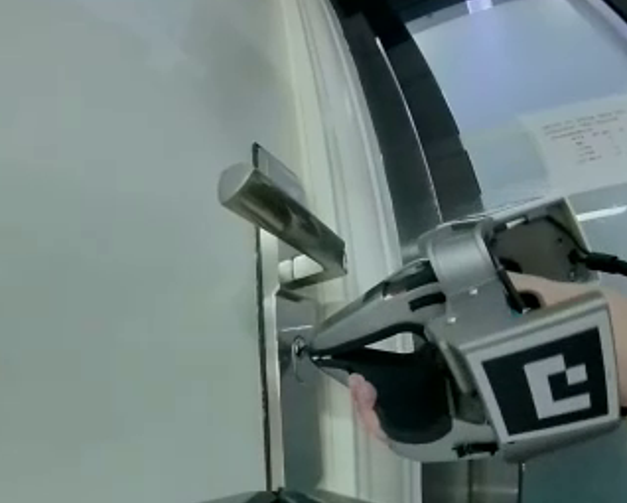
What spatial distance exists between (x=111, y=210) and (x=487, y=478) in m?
0.72

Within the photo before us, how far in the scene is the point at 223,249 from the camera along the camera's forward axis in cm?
21.2

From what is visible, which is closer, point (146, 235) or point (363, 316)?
point (146, 235)

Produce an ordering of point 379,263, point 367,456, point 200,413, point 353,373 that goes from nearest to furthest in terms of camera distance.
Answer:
point 200,413
point 353,373
point 367,456
point 379,263

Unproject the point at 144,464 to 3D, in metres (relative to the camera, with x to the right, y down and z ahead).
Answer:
(-0.083, 0.101, 0.105)

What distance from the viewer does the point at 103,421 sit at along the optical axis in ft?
0.33

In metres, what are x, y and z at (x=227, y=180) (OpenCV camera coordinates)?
(-0.041, -0.036, 0.146)

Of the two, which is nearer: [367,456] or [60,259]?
[60,259]

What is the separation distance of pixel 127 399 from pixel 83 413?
0.075ft

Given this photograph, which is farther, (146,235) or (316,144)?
(316,144)

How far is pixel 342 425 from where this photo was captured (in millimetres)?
241

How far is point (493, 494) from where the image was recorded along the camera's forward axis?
425 mm

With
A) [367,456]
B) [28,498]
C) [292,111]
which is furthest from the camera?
[292,111]

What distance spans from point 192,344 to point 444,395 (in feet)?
0.48

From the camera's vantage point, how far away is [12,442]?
0.06 m

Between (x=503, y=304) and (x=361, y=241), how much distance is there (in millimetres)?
247

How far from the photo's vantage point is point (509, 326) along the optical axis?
0.314 ft

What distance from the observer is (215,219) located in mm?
215

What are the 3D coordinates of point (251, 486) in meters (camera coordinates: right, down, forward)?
(-0.039, 0.155, 0.154)

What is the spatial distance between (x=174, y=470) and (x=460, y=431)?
0.500 ft

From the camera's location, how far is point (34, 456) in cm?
6.8

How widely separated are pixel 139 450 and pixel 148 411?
0.02 metres

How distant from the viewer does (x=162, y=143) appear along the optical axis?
0.635ft
